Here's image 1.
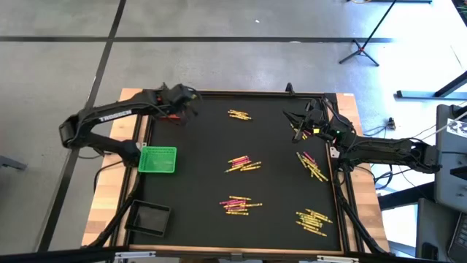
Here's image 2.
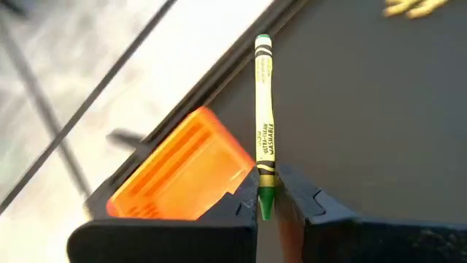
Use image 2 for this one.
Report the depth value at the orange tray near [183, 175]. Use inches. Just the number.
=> 11.8
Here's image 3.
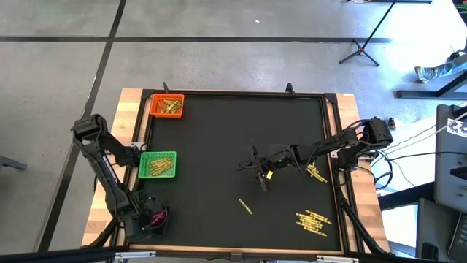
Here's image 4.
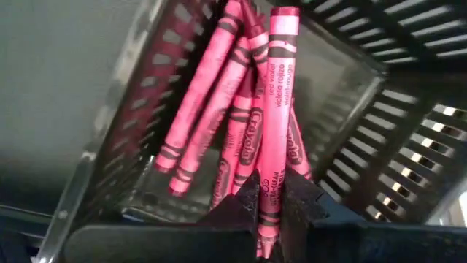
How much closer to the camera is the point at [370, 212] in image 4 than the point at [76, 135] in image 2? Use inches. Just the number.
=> 57.3
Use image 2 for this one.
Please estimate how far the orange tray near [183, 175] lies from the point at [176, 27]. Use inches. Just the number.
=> 51.5
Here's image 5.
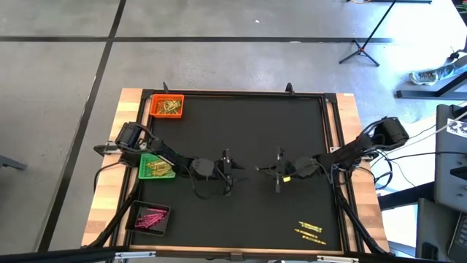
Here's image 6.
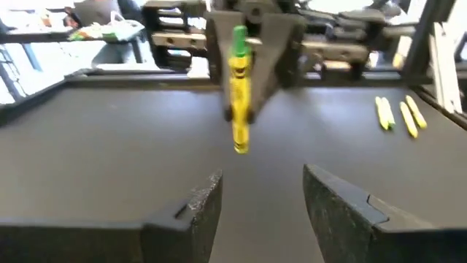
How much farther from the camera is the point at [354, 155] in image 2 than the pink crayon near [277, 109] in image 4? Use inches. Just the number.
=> 6.4
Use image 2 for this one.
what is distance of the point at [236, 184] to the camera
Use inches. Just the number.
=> 10.7
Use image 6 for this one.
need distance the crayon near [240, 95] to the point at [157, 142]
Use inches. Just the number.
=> 8.8
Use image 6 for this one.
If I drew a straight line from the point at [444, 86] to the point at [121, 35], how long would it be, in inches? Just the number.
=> 69.9
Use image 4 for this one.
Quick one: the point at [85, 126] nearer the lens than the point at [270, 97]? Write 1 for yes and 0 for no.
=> 0
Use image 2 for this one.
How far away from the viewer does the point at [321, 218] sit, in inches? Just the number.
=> 2.4
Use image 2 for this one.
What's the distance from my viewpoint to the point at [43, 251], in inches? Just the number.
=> 58.8
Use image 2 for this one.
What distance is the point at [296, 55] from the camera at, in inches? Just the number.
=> 10.9
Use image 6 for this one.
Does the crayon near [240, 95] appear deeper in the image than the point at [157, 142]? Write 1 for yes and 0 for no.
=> 0
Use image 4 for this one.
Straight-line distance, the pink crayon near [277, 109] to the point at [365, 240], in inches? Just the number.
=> 1.8
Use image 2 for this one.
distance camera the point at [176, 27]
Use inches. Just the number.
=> 54.4
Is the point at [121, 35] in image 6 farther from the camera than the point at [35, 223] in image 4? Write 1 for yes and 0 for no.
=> 1
